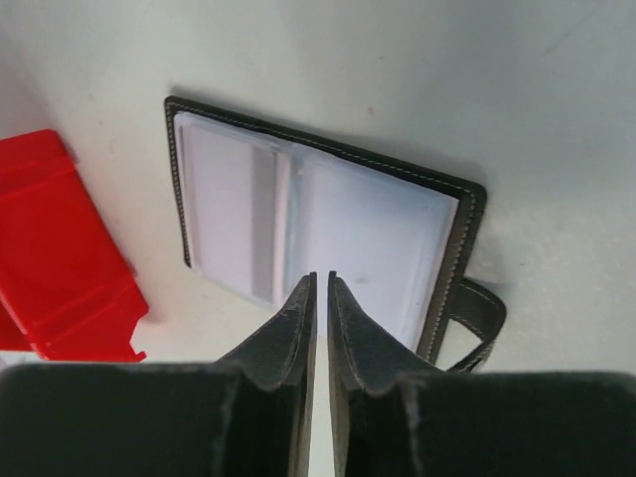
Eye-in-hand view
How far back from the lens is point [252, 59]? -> Approx. 17.9 cm.
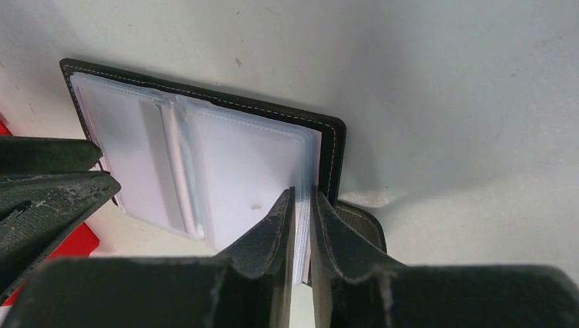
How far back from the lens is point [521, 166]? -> Approx. 10.8 cm.
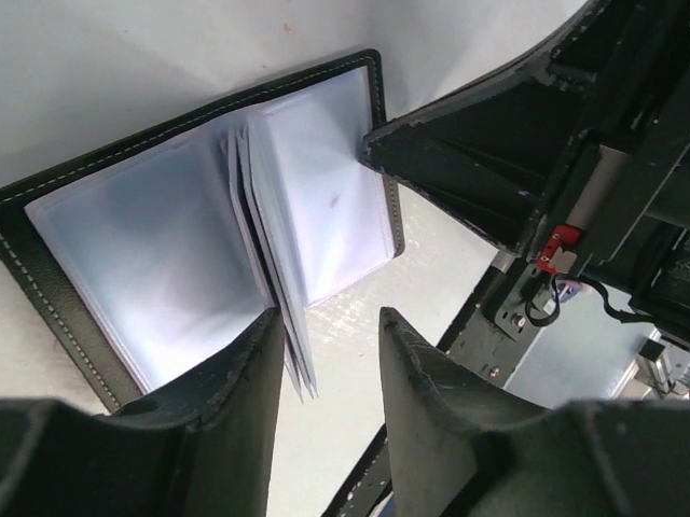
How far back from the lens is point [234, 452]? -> Approx. 7.3 cm.
